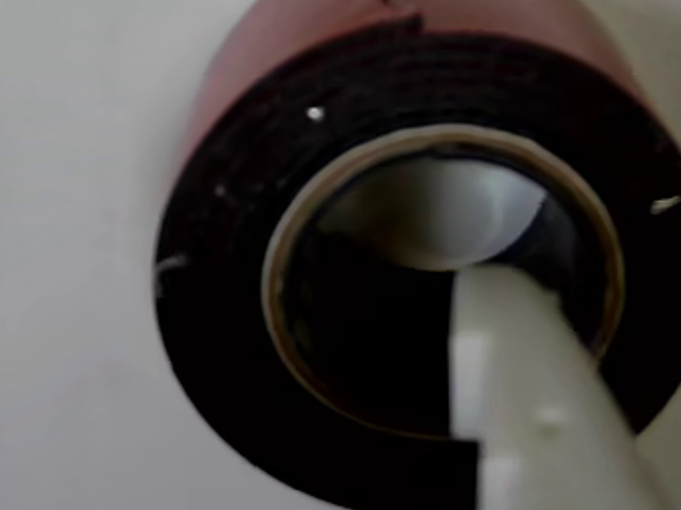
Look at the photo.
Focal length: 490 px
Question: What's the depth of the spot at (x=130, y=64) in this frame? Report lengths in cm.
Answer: 13 cm

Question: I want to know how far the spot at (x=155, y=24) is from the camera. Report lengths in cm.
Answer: 13 cm

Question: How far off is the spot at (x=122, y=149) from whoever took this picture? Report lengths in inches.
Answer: 5 in

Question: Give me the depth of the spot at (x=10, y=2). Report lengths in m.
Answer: 0.13 m

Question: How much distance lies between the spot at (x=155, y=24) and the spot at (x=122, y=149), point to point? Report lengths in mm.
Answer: 35 mm

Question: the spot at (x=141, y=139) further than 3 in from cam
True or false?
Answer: true

